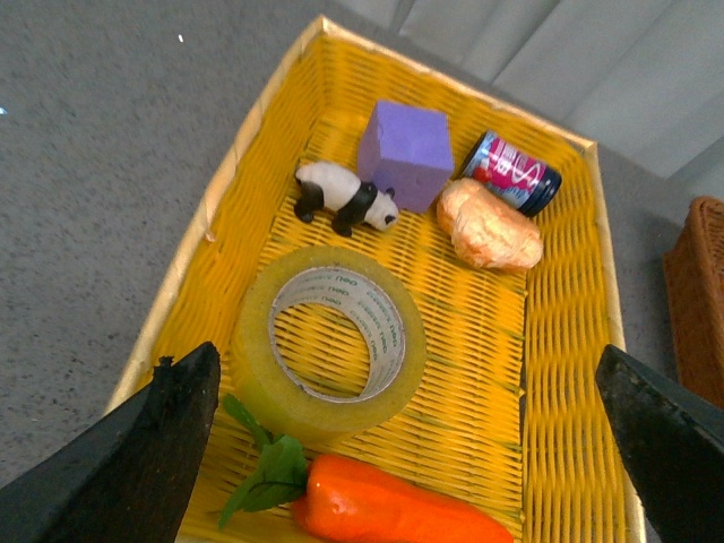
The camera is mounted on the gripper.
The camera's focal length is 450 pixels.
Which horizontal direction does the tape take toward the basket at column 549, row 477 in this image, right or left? right
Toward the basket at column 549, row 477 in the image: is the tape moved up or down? down
